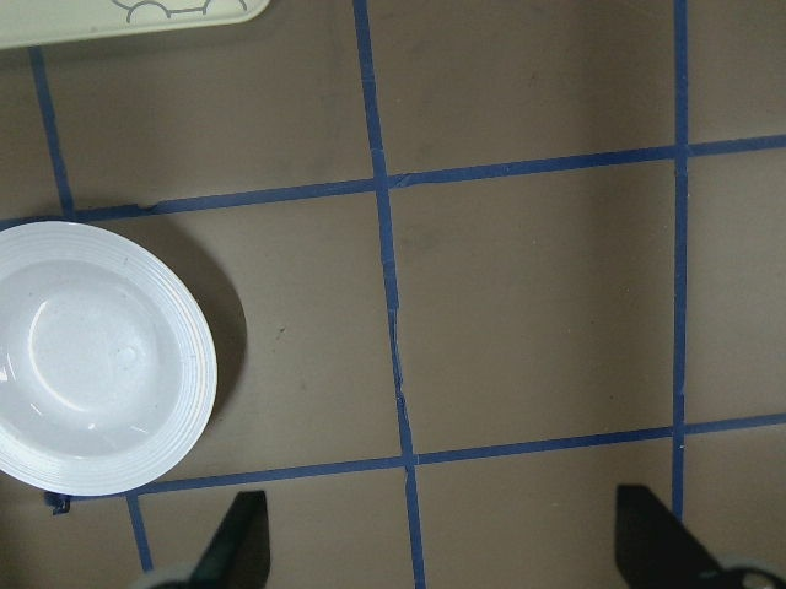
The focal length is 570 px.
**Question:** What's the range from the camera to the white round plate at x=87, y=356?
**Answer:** ~459 mm

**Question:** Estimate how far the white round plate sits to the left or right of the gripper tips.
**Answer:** 263 mm to the left

